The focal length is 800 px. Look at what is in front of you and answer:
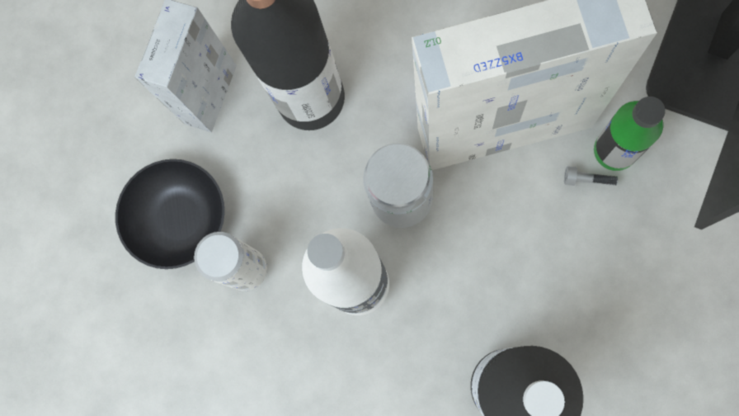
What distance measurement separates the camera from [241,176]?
3.283 ft

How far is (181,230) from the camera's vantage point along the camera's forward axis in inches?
38.96

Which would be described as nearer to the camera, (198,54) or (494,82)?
(494,82)

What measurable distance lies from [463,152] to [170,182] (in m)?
0.366

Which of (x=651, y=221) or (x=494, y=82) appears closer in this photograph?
(x=494, y=82)

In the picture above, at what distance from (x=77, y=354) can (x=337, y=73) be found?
46.7cm

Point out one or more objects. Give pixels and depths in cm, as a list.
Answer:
- bottle (345, 271): 72.7 cm
- bowl (168, 213): 99.5 cm
- bolt (587, 177): 94.9 cm
- box (523, 74): 71.0 cm

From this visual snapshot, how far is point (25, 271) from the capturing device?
1.000 m

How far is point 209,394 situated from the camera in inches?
37.54

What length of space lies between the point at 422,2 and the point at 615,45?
37.9 cm

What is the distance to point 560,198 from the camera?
96.4cm

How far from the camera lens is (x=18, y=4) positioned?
3.509 feet

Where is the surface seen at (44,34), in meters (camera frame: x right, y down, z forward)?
(-0.431, -0.231, 1.058)

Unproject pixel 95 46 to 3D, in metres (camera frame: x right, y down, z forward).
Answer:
(-0.361, -0.213, 1.049)

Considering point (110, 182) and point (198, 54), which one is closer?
point (198, 54)

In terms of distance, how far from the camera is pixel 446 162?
960mm

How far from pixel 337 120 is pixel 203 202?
19.7 cm

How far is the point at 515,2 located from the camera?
39.95 inches
